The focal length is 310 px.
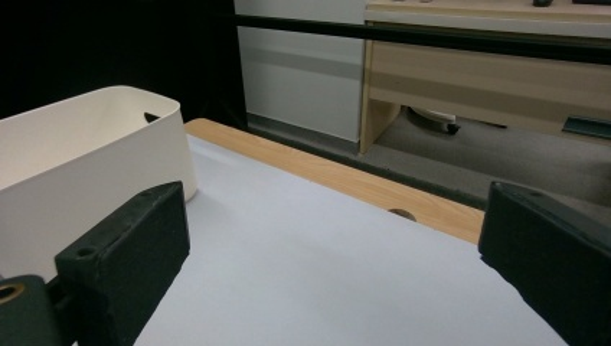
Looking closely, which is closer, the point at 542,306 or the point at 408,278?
the point at 542,306

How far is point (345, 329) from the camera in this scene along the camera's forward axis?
312 mm

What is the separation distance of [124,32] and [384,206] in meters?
1.139

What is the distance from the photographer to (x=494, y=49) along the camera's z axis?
0.868 m

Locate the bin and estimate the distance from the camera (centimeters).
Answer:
[88,153], 32.5 centimeters

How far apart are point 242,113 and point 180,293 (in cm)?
140.8

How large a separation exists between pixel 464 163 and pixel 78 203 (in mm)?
1676

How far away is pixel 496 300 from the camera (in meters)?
0.330

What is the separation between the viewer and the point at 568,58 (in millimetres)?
789

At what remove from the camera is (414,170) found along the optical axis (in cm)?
158.2

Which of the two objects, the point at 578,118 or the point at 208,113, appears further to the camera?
the point at 208,113

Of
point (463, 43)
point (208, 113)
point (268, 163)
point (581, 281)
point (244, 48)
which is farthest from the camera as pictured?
point (244, 48)

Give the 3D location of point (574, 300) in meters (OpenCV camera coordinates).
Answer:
(0.056, 0.027, 0.065)

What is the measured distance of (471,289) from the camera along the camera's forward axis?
34.3 cm

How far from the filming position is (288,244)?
1.333 ft

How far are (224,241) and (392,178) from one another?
1253 mm

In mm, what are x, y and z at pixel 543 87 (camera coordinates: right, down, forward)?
(872, -312, 1133)

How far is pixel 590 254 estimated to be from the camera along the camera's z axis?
6.1cm

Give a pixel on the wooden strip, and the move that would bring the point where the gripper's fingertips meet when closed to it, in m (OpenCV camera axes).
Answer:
(339, 179), offset (0.051, 0.005, 0.435)
